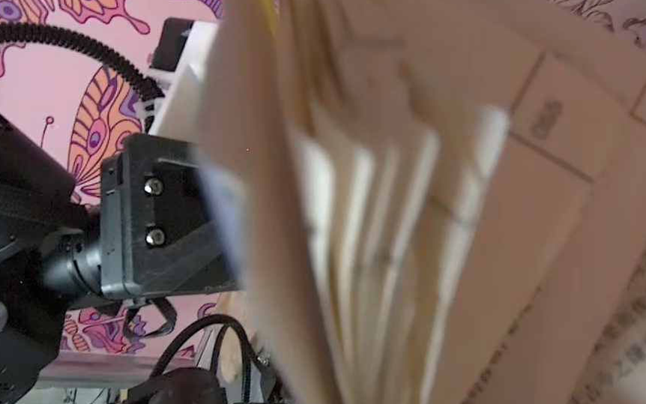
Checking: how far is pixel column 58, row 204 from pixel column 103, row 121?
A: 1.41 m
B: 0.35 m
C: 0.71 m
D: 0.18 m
B: 0.35 m
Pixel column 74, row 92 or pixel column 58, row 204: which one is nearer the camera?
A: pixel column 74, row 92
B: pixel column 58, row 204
B: pixel column 58, row 204
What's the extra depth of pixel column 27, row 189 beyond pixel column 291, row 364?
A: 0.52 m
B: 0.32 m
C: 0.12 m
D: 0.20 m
D: 0.20 m
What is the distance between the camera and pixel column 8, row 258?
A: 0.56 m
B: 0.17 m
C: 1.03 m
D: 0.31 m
D: 0.31 m
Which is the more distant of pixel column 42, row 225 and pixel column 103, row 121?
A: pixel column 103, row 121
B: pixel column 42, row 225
A: pixel column 103, row 121
